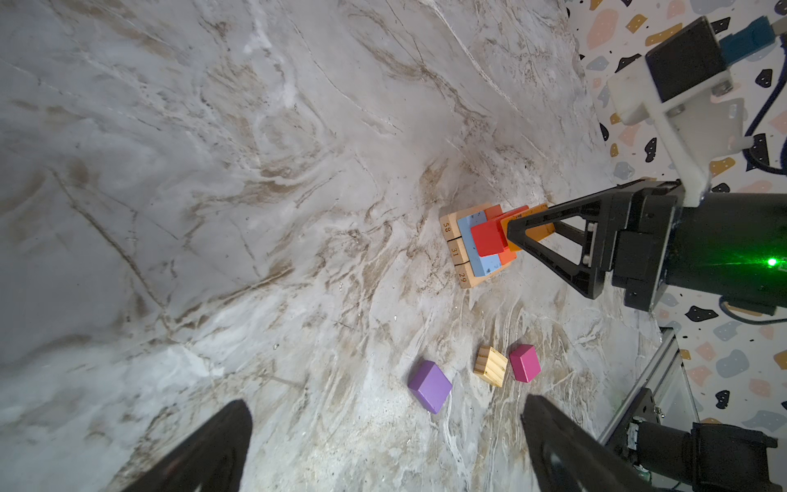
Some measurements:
Which of the light blue block at pixel (485, 265) or the magenta cube at pixel (526, 366) survives longer if the picture is cropped downward from its top? Format: JSON

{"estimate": "the magenta cube"}

If pixels are streamed from the bottom row upward, does the purple cube at pixel (430, 385) arrive after the light blue block at pixel (485, 265)? Format: JSON

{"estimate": "no"}

